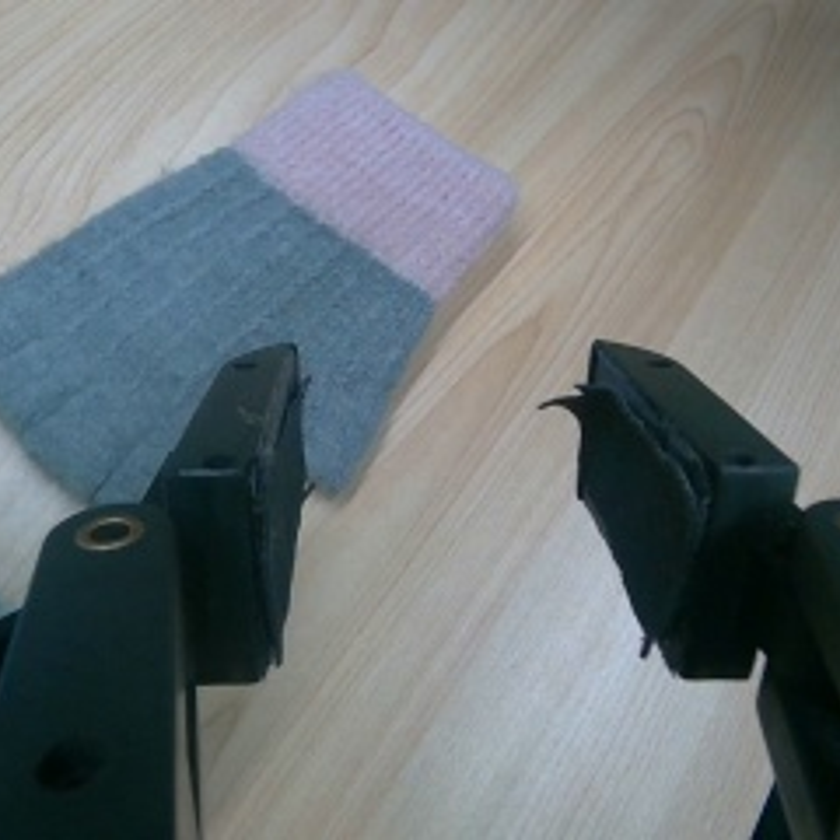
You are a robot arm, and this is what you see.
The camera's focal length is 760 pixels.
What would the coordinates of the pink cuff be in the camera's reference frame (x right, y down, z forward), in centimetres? (0.6, -7.4, 25.3)
